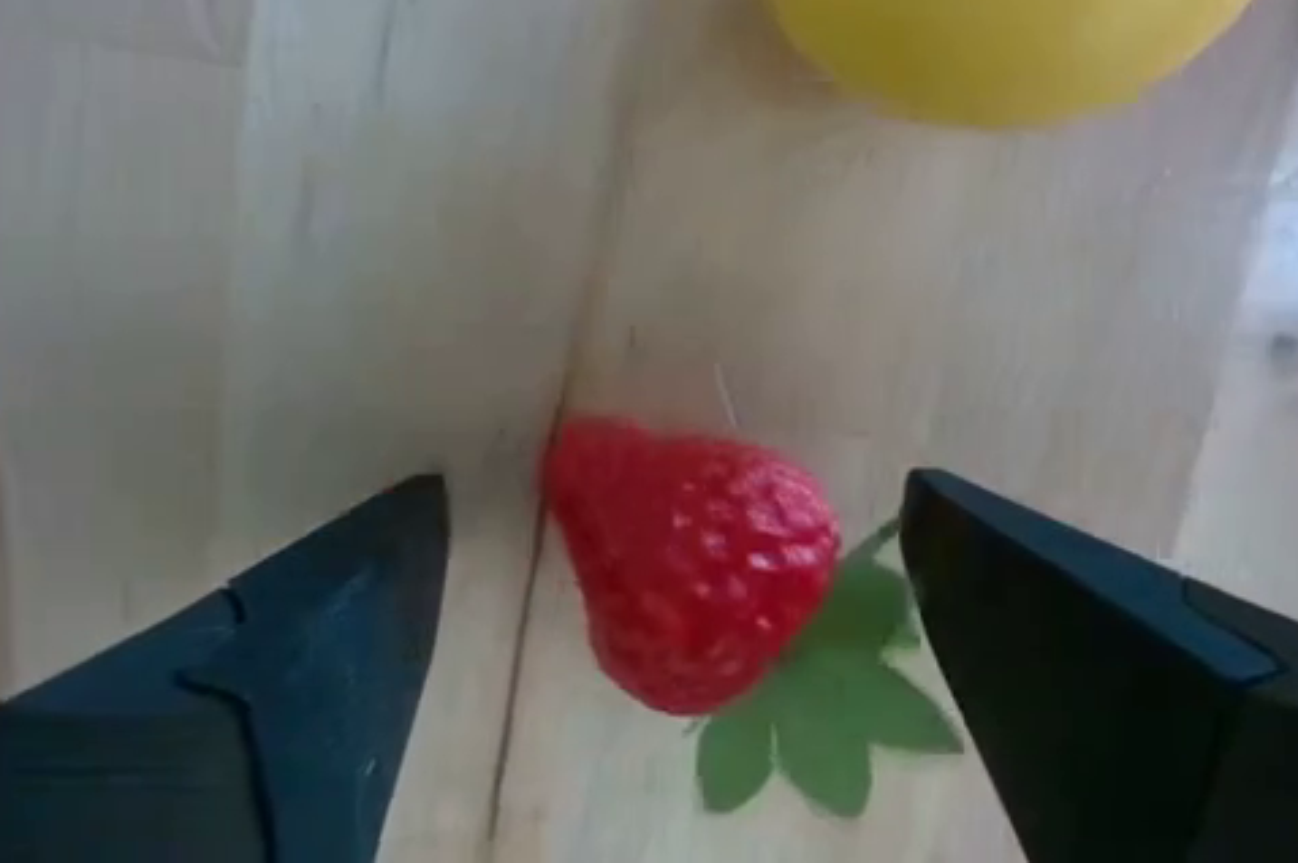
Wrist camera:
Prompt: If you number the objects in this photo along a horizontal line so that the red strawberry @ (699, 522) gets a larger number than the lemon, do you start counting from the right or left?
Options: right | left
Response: right

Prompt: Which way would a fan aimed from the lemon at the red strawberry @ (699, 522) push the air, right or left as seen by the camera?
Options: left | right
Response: left

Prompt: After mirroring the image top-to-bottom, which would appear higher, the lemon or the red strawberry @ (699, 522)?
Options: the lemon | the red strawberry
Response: the red strawberry

